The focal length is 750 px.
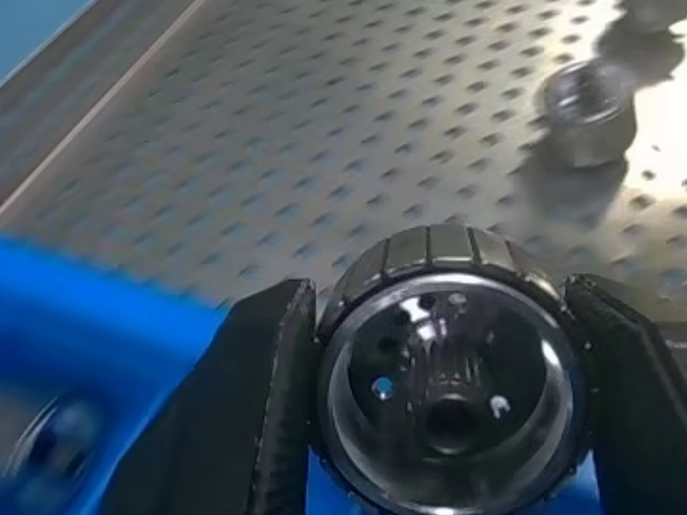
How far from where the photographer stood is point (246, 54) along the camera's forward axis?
0.354m

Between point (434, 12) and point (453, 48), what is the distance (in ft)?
0.100

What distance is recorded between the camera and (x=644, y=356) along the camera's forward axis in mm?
72

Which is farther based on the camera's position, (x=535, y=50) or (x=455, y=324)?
(x=535, y=50)

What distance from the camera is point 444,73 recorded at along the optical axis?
329 mm

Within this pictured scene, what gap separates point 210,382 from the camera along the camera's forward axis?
7.2 centimetres

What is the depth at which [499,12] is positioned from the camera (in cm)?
35.3

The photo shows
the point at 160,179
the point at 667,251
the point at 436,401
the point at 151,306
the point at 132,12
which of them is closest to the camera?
the point at 436,401

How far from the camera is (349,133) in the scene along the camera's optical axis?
31.1 cm

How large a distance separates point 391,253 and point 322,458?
0.085 feet

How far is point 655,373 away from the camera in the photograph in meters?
0.070

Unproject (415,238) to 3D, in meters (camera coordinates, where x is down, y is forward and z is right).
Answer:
(-0.002, 0.094, 0.009)

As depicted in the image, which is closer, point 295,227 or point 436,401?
point 436,401

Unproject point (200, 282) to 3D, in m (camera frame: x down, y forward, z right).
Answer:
(0.009, 0.270, -0.051)

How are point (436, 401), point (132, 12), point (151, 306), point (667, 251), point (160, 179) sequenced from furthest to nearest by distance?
point (132, 12) → point (160, 179) → point (667, 251) → point (151, 306) → point (436, 401)

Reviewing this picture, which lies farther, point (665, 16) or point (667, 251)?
point (665, 16)

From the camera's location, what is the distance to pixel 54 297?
182 millimetres

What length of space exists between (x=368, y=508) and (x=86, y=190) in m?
0.250

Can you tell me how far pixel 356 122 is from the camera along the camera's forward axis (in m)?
0.315

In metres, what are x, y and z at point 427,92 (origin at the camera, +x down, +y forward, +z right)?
(-0.072, 0.322, 0.036)

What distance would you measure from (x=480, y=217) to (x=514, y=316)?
0.632 feet

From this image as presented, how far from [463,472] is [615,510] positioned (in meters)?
0.017
